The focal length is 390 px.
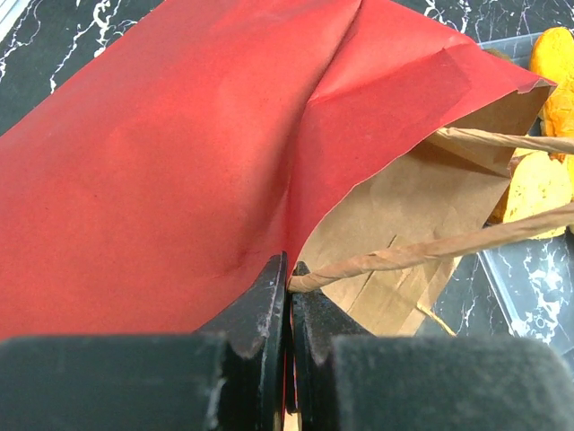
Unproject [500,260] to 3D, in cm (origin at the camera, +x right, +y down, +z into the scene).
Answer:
(22.9, 4.9, 40.9)

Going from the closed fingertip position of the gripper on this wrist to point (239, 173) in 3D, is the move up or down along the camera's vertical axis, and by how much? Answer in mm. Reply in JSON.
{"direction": "up", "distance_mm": 37}

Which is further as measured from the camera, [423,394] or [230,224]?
[230,224]

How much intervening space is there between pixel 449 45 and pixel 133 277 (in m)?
0.16

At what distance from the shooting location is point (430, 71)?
0.489 feet

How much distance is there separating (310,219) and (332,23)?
97 mm

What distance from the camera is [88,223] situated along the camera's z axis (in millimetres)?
160

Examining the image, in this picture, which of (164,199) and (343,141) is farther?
(164,199)

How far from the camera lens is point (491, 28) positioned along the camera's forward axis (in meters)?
0.49

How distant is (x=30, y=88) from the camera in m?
0.35

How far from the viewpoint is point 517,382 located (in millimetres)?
31

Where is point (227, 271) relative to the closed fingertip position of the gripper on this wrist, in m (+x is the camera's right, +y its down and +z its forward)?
(-0.025, 0.002, 0.008)

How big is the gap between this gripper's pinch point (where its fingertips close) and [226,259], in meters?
0.03

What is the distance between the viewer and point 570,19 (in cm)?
53.4

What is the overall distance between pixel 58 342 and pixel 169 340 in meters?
0.01

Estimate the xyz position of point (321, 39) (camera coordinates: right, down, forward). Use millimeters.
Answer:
(15, -74, 164)

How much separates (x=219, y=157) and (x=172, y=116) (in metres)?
0.03

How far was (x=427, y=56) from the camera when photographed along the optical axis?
15.7 cm

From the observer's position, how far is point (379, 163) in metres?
0.12

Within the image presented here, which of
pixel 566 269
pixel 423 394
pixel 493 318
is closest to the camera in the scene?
pixel 423 394

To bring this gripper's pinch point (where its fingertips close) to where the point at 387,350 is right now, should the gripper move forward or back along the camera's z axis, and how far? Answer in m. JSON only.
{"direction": "back", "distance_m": 0.116}

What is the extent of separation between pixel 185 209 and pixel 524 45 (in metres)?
0.51

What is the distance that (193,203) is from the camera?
0.16 metres

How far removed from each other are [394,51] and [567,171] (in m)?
0.35

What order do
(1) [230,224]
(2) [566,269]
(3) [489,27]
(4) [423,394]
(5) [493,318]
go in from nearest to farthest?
(4) [423,394], (1) [230,224], (5) [493,318], (2) [566,269], (3) [489,27]

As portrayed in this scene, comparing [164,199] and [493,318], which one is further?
[493,318]

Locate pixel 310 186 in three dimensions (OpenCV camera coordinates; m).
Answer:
(0.008, -0.010, 0.128)
